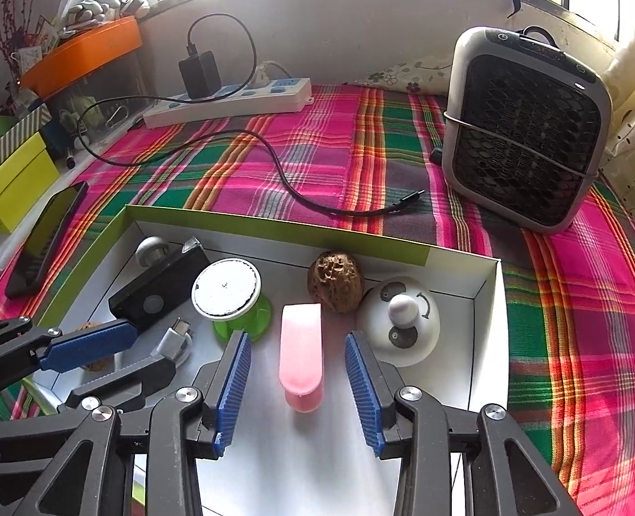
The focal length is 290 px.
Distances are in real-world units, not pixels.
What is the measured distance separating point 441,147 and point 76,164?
540 millimetres

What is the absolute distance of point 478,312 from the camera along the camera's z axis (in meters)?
0.135

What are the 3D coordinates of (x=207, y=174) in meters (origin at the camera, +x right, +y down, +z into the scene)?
(-0.099, -0.077, 0.245)

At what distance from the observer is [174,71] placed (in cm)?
45.0

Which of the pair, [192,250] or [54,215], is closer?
[192,250]

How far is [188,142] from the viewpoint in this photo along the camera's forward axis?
310 millimetres

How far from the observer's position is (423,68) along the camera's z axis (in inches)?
12.91

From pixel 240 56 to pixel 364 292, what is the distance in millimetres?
488

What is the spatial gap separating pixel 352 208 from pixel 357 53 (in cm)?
34.4

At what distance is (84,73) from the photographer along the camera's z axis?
287mm

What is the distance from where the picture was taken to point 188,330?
14.1 cm

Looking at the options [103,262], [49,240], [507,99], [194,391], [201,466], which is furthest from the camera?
[49,240]

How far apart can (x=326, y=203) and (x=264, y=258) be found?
64 millimetres

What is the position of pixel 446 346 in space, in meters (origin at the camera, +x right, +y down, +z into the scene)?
(0.066, 0.044, 0.132)

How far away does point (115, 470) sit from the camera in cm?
4.4

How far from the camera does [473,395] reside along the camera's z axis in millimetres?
111

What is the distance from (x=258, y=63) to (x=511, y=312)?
0.512 meters

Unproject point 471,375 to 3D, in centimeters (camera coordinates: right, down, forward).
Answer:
(7.7, 5.7, 12.1)

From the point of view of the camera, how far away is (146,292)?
13.8 centimetres

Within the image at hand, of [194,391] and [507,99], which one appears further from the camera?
[507,99]

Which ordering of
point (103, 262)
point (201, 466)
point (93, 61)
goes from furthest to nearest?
point (93, 61)
point (103, 262)
point (201, 466)

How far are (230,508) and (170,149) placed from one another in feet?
1.166

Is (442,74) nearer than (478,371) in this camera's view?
No
